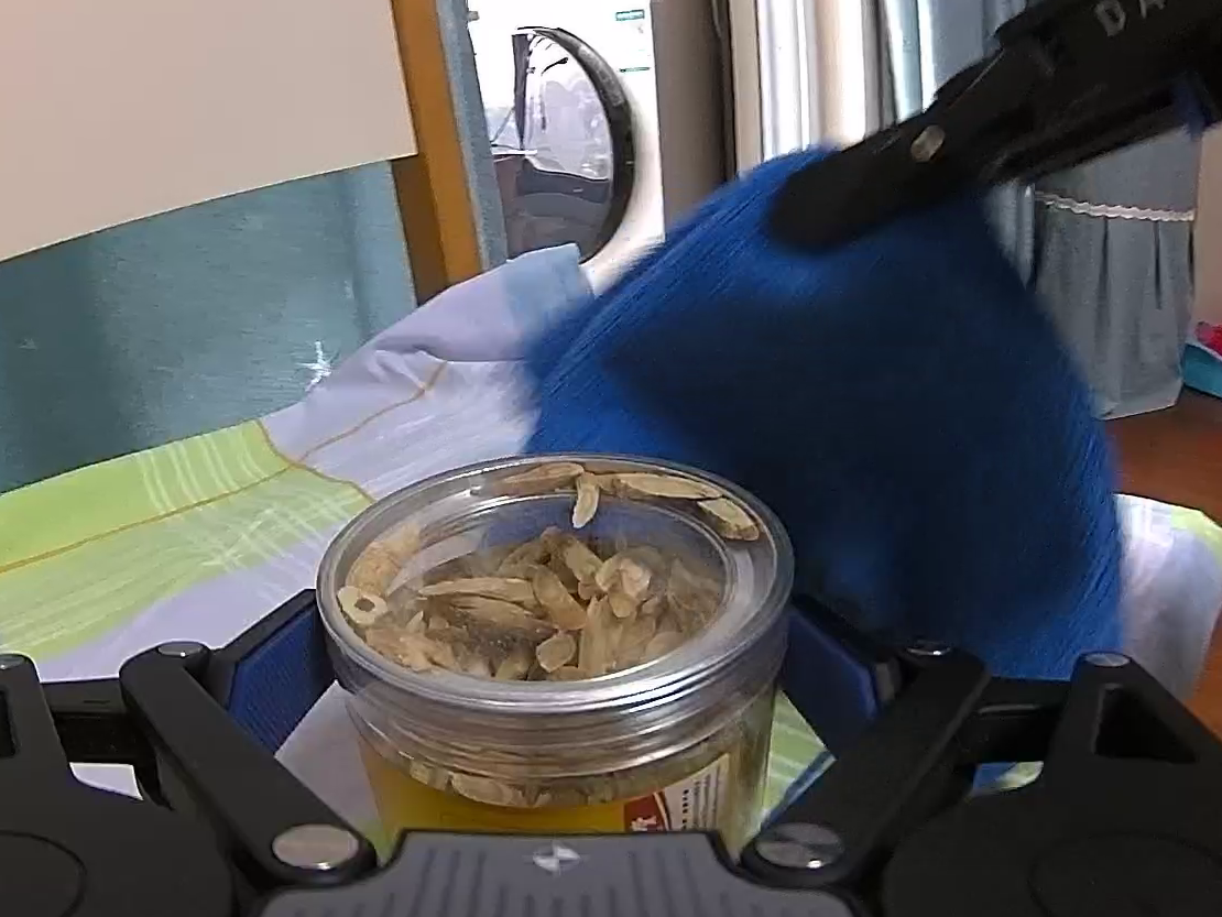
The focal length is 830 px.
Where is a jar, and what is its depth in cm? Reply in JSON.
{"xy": [659, 741], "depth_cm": 9.9}
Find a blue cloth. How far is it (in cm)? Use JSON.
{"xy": [886, 388], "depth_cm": 18.4}
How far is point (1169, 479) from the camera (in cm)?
114.2
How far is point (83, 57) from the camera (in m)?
0.313
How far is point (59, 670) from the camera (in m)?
0.247
